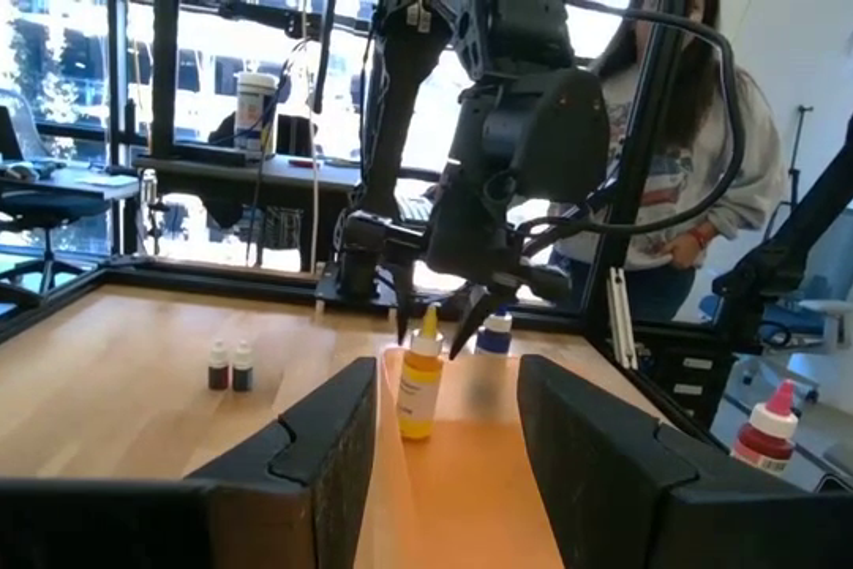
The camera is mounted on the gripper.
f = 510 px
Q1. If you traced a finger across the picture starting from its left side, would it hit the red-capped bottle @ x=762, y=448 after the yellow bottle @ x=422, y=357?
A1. yes

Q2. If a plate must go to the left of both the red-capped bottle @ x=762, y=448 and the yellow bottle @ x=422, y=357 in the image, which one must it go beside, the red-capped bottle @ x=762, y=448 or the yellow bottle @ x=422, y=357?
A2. the yellow bottle

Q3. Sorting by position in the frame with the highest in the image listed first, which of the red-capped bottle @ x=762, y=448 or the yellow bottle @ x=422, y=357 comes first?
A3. the yellow bottle

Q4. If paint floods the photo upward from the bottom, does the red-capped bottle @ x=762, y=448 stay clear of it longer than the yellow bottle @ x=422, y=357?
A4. no

